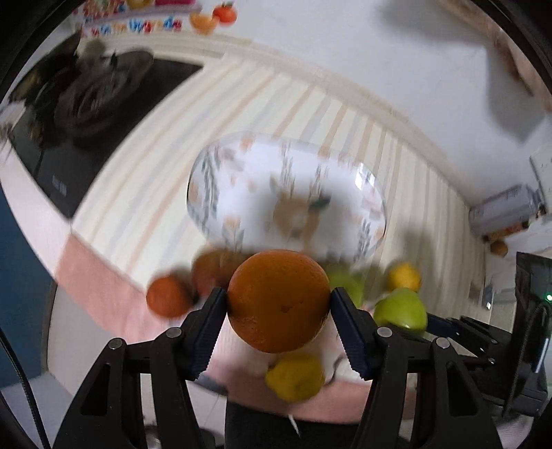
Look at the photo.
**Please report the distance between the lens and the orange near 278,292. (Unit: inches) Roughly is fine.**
Maybe 4 inches.

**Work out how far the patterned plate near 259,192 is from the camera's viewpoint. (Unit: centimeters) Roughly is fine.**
Somewhere near 28 centimeters.

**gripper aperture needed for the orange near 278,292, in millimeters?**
Around 55 millimeters across.

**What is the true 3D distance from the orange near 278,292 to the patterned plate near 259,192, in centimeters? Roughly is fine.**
Roughly 20 centimeters.

